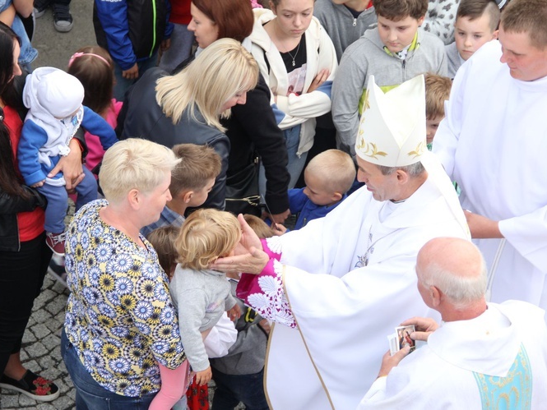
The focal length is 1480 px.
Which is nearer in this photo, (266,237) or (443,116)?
(266,237)

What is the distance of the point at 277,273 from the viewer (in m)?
6.48

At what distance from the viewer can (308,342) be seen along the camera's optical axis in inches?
261

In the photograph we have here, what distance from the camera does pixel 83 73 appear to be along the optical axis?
870cm

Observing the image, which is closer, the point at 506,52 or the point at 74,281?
the point at 74,281

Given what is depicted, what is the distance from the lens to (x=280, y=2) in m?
9.29

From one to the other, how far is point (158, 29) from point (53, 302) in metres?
2.37

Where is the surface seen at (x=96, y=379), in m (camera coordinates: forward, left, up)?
(6.25, 0.75, -0.74)

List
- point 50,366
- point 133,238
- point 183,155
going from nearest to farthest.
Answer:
point 133,238, point 183,155, point 50,366

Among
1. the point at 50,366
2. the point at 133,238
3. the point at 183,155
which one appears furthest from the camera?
the point at 50,366

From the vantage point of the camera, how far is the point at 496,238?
826cm

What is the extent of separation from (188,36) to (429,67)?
2.07 metres

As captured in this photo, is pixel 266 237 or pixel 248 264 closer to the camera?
pixel 248 264

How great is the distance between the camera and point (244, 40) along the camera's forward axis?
9.26 m

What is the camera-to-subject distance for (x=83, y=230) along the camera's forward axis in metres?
5.93

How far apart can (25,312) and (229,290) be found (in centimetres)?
162

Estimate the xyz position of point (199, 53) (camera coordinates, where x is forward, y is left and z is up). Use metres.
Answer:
(8.39, 0.42, 0.86)

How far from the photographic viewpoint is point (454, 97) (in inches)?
335

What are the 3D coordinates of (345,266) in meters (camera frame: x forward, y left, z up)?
(7.13, -0.35, -0.30)

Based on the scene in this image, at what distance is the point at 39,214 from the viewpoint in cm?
752

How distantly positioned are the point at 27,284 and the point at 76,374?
1.20 metres

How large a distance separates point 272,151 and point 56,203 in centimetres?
175

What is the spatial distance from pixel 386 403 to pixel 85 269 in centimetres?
131
